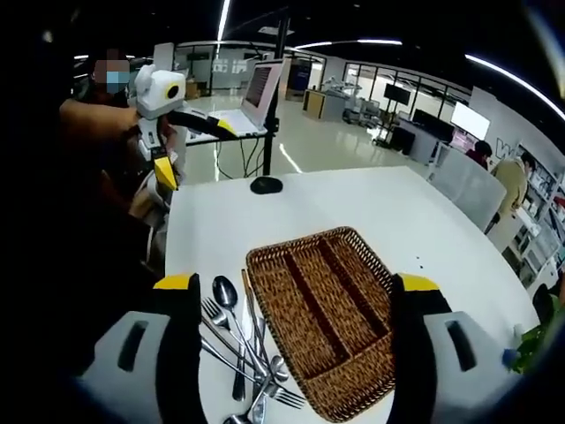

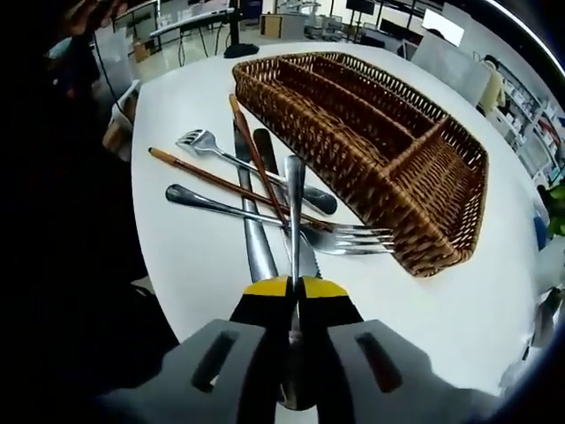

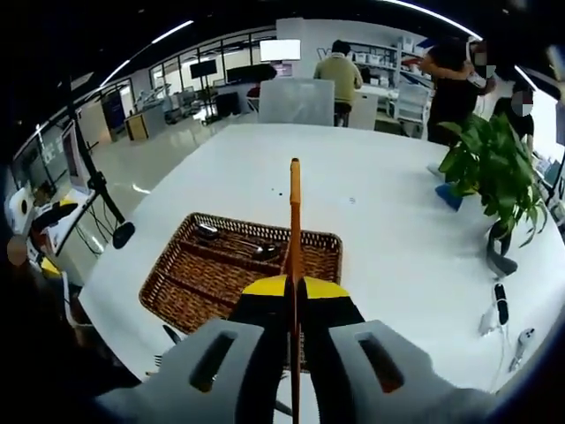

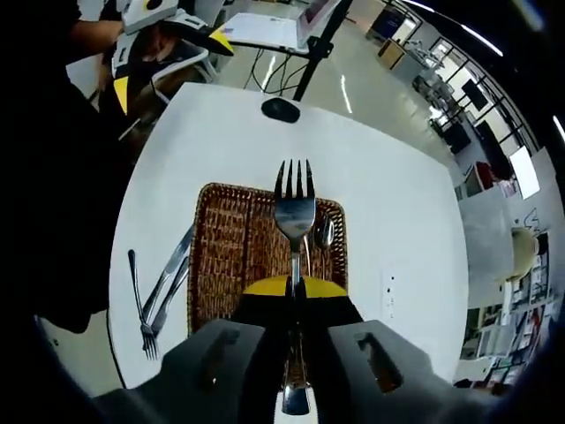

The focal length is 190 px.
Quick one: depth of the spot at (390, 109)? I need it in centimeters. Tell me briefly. Close to 243.8 cm.
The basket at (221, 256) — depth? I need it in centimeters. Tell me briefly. Estimated at 28.2 cm.
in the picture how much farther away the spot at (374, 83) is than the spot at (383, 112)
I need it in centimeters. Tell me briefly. Looks like 38.5 cm.
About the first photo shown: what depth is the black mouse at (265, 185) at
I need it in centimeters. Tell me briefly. Maybe 56.3 cm.
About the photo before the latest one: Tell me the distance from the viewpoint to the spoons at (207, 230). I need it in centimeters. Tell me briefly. I'd say 39.5 cm.
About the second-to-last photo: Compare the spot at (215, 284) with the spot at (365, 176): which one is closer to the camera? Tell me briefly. The spot at (215, 284) is nearer.
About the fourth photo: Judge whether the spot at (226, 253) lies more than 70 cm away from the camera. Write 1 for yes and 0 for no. 0
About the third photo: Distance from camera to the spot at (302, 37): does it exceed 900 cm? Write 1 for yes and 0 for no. 0
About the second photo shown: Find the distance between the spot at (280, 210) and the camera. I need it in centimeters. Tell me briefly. Estimated at 15.0 cm.
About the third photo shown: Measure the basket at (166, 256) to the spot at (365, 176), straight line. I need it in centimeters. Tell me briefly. Somewhere around 62.2 cm.
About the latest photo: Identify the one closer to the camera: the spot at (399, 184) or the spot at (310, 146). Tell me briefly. Closer: the spot at (310, 146)
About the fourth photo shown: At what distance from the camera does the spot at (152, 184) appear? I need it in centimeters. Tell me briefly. The camera is 28.8 cm from the spot at (152, 184).
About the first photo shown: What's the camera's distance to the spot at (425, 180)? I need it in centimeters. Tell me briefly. I'd say 88.1 cm.
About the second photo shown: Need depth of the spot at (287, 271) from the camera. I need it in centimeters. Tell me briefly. It's about 12.7 cm away.
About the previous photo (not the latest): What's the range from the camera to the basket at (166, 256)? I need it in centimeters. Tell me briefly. Roughly 31.7 cm.
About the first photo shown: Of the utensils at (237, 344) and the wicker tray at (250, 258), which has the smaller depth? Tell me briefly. Closer: the utensils
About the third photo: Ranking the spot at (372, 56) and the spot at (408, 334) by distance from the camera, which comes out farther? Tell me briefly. The spot at (372, 56) is further away.
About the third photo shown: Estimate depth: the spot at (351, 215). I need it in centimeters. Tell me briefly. It's about 46.3 cm away.
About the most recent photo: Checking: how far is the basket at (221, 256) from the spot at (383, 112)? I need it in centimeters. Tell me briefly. Estimated: 280.6 cm.
